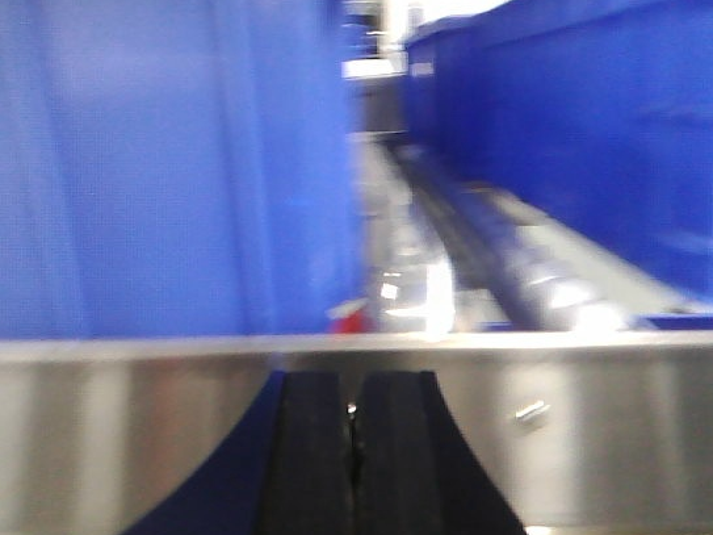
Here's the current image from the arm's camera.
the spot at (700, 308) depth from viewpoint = 28 cm
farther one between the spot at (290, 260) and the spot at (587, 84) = The spot at (587, 84)
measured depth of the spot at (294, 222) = 23 cm
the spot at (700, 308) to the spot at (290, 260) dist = 18 cm
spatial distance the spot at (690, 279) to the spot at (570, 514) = 13 cm
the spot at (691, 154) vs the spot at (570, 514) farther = The spot at (691, 154)
